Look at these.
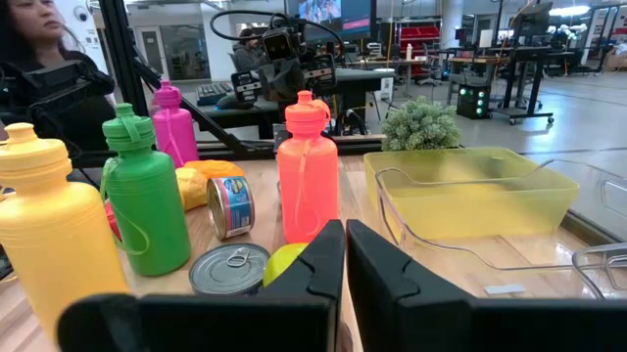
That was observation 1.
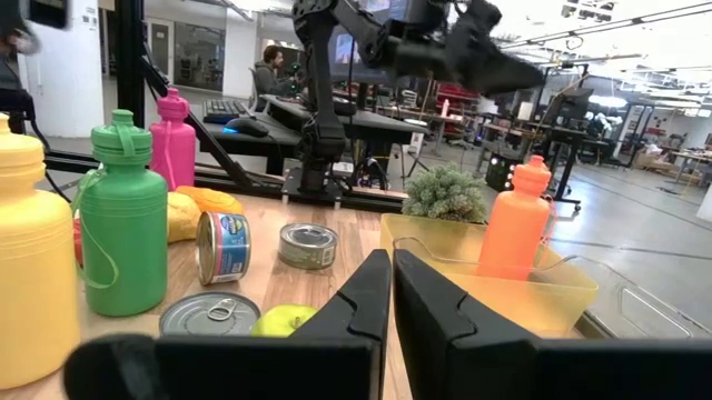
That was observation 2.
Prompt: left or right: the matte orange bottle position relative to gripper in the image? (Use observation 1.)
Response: Left

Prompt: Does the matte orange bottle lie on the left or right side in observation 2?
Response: Right

